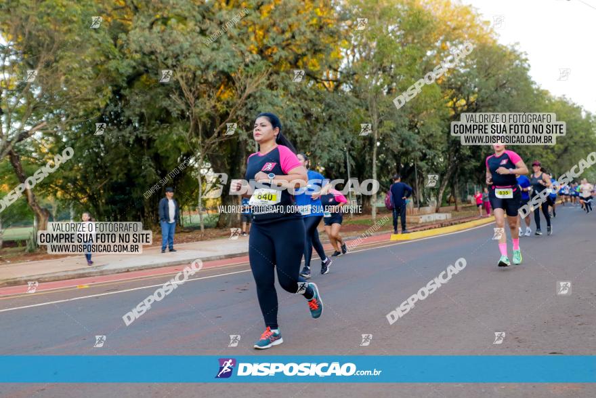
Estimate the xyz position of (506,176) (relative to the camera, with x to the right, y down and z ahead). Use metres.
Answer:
(3.53, -0.38, 9.28)

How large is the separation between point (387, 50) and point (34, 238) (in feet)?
49.6

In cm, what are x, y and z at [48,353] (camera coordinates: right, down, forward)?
(-236, 146, 519)

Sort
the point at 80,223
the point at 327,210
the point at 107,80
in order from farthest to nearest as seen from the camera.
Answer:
the point at 107,80 → the point at 80,223 → the point at 327,210

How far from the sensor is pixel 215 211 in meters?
39.8

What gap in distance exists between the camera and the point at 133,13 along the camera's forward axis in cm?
2227

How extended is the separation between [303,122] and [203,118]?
501 centimetres

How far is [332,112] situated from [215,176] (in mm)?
7858

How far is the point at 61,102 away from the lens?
52.9 ft

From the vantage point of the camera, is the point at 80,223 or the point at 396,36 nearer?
the point at 80,223

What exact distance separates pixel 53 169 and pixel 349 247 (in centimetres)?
1409

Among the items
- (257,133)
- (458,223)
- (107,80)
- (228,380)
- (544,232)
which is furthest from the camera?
(458,223)

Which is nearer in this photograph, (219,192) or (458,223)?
(458,223)

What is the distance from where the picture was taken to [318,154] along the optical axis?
24.2 m

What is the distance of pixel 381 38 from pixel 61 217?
153 feet

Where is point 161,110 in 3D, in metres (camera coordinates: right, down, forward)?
(-5.90, -3.81, 23.70)

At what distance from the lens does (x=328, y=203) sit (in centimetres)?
1088

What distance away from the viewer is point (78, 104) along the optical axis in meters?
16.8

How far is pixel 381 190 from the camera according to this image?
138 ft

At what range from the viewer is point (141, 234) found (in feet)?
74.4

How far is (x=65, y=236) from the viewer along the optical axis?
17672 mm

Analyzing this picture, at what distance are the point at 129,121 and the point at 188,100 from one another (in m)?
5.11

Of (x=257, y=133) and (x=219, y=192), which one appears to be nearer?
(x=257, y=133)
